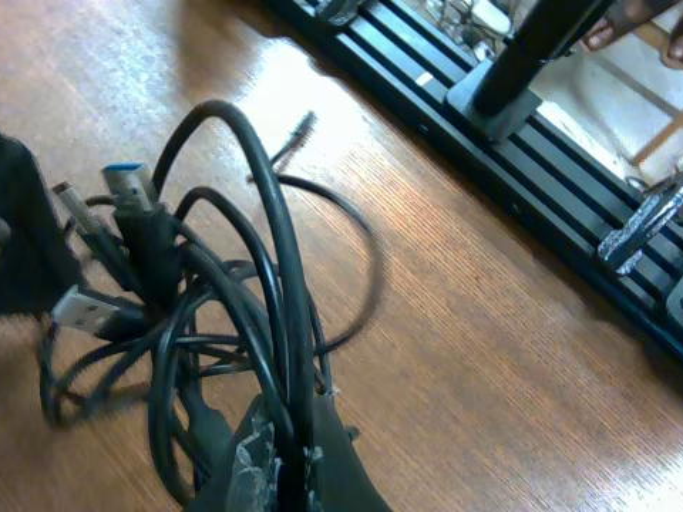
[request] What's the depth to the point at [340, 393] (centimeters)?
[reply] 24.5 centimeters
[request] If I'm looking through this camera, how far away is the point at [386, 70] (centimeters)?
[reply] 30.1 centimeters
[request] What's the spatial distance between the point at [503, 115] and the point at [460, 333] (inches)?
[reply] 5.4 inches
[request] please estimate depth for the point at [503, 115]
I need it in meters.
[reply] 0.294 meters
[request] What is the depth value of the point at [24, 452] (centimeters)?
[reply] 20.7 centimeters
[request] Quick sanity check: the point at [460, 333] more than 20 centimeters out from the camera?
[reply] Yes
